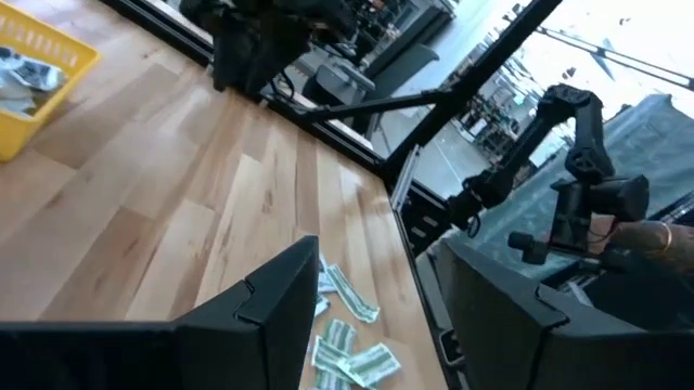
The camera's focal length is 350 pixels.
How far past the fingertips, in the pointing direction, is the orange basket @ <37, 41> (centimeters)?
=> The orange basket @ <37, 41>: 26.5 centimeters.
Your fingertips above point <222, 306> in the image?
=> Yes.
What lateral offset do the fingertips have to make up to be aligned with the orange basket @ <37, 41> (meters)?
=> About 0.308 meters to the left, I think.
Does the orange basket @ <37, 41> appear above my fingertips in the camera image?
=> Yes.
